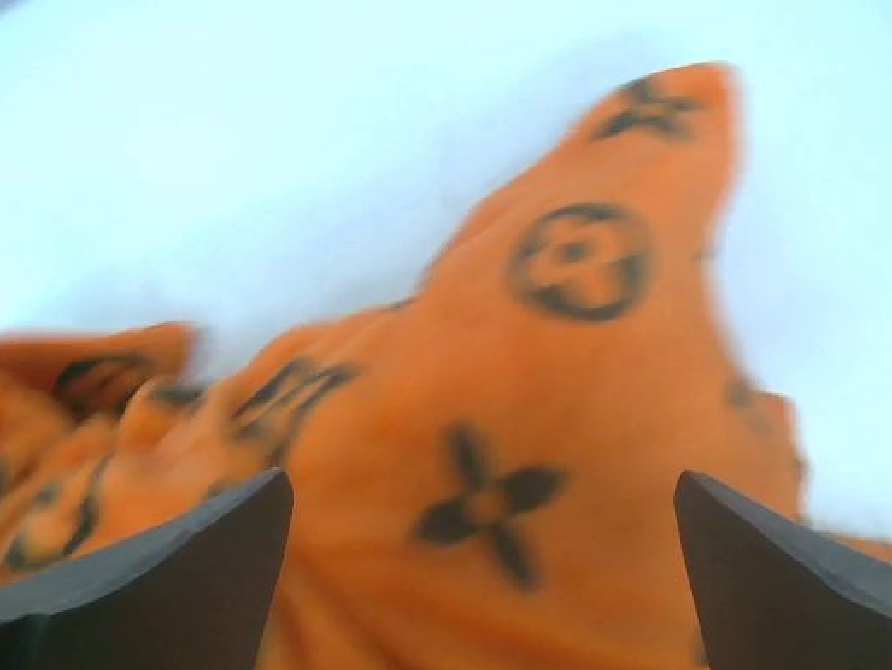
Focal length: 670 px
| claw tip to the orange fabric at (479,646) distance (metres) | 0.098 |
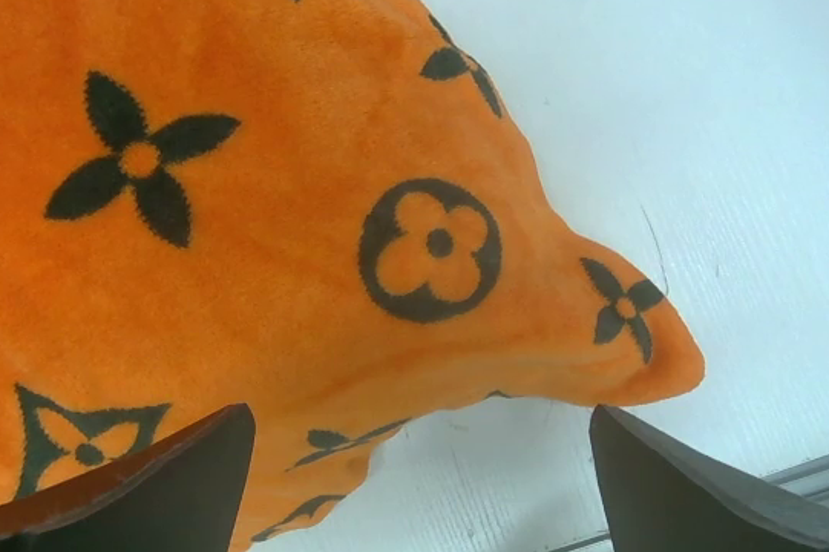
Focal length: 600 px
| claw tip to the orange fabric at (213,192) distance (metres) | 0.103 |
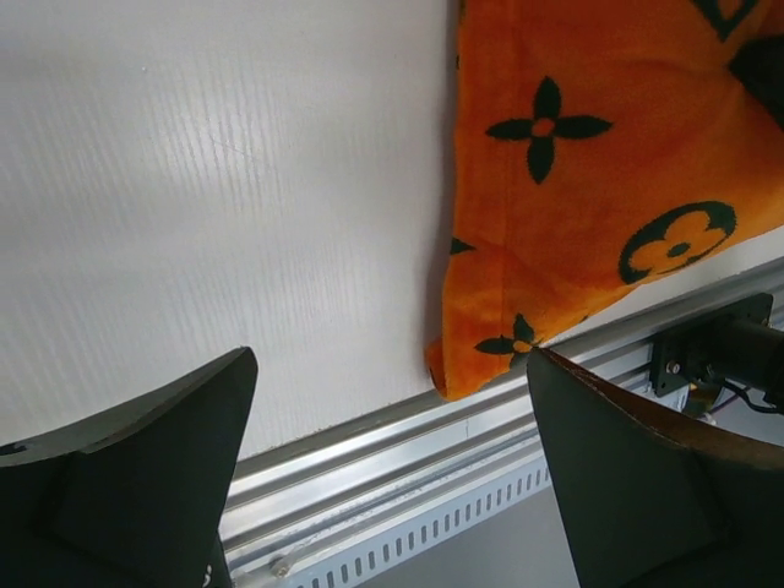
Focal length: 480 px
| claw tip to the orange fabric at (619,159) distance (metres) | 0.164 |
